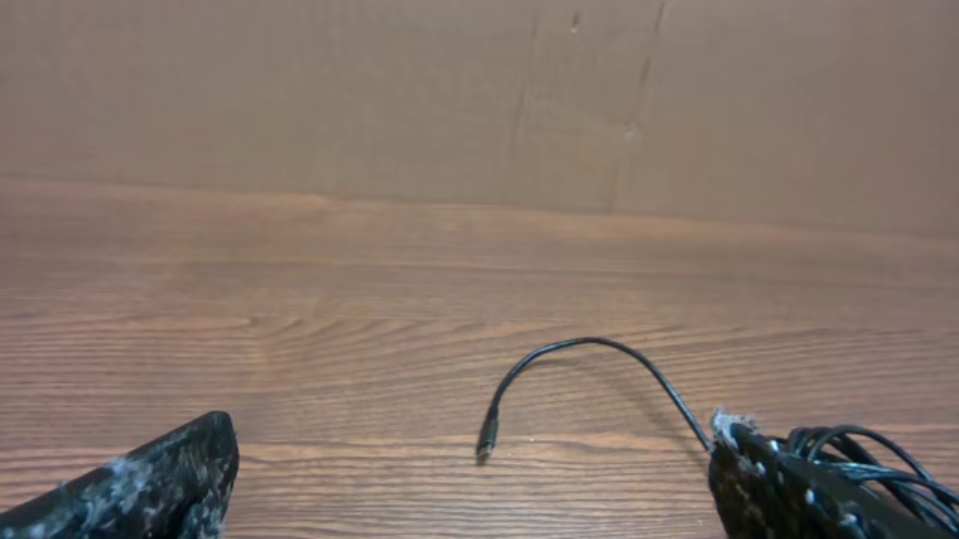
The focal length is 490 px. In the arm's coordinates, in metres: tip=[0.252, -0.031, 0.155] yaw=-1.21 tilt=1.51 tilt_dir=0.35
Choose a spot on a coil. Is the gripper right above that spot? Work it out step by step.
Coil: at (854, 446)
Where the gripper would land: below the image
Error right in the image ≈ 0.251 m
Error up in the image ≈ 0.138 m
Image right, in the arm's axes = (cos(yaw), sin(yaw)) = (cos(-1.21), sin(-1.21)) = (0.353, -0.936)
Image up, in the arm's axes = (-sin(yaw), cos(yaw)) = (0.936, 0.353)
Move = error right · image right + error up · image up = 0.251 · (0.353, -0.936) + 0.138 · (0.936, 0.353) = (0.218, -0.186) m
Goal = tip + move = (0.252, -0.031) + (0.218, -0.186) = (0.470, -0.217) m
Length of the move = √(0.218² + (-0.186)²) = 0.287 m
Lined up (within 0.02 m)? 0.287 ≥ 0.02, so no
